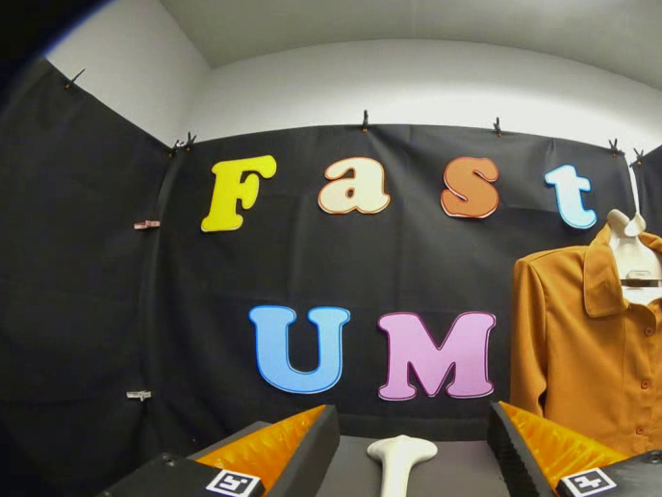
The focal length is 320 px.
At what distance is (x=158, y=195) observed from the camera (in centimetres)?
118.2

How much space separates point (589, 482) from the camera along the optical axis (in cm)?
3.8

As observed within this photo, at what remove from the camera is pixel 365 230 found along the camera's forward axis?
3.382 feet

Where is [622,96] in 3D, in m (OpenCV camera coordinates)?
(1.500, -1.095, 0.990)

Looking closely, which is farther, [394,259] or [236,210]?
[236,210]

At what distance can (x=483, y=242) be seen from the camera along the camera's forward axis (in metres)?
0.937

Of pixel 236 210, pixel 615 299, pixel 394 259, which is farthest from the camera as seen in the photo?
pixel 236 210

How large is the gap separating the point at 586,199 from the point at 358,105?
3.367 ft

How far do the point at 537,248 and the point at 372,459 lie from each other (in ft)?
2.919

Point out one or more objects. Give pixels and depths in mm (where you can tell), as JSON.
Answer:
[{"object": "orange-brown buttoned shirt", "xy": [612, 349], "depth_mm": 293}, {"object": "white hanger", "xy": [636, 257]}]

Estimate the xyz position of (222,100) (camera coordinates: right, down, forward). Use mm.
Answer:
(-634, -894, 1441)

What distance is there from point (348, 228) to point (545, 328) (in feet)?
2.498

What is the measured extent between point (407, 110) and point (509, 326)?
40.87 inches

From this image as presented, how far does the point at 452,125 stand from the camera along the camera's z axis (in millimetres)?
1108

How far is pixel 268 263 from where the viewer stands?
1058 millimetres

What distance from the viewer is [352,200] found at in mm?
1067

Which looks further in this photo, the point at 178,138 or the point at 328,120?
the point at 178,138

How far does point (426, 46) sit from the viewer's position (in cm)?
129.7
